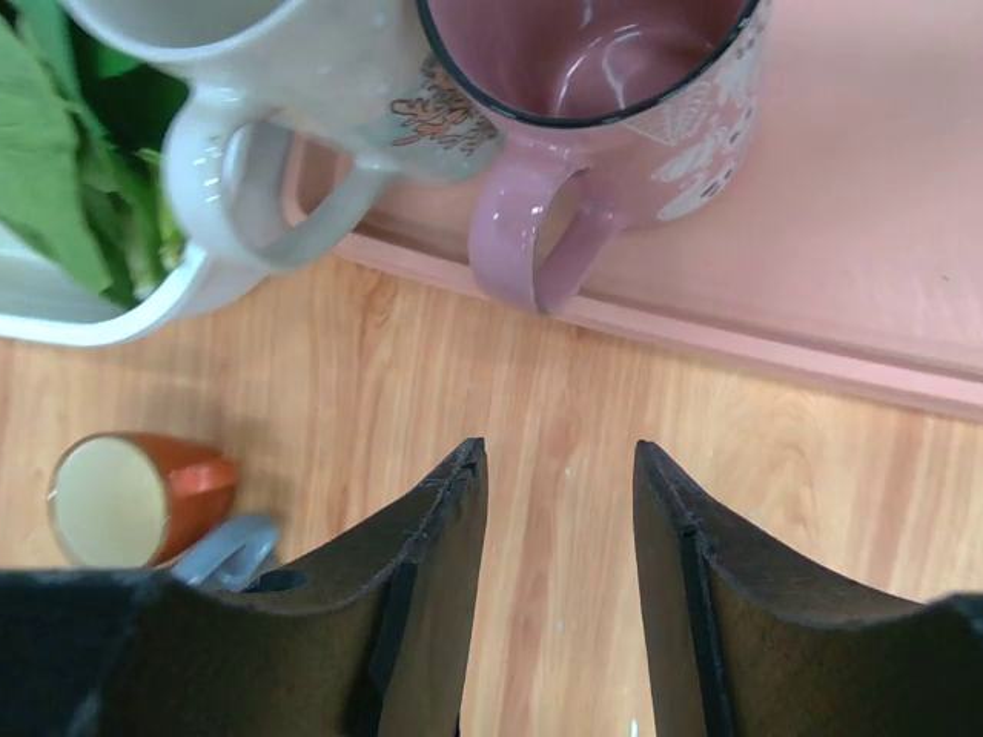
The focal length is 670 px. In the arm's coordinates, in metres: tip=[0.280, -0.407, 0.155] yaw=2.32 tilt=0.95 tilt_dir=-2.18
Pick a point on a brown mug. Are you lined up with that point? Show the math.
Brown mug: pixel (143, 484)
Going straight down, the gripper lands at: (651, 425)
Error right in the picture ≈ -0.208 m
Error up in the picture ≈ -0.029 m
Picture right, in the arm's axes = (cos(yaw), sin(yaw)) = (cos(2.32), sin(2.32)) = (-0.681, 0.732)
Picture up, in the arm's axes = (-sin(yaw), cos(yaw)) = (-0.732, -0.681)
Move = error right × picture right + error up × picture up = -0.208 × (-0.681, 0.732) + (-0.029) × (-0.732, -0.681) = (0.163, -0.133) m
Goal = tip + move = (0.280, -0.407) + (0.163, -0.133) = (0.443, -0.540) m
Distance to move = √(0.163² + (-0.133)²) = 0.210 m
Lined up (within 0.02 m)? 0.210 ≥ 0.02, so no
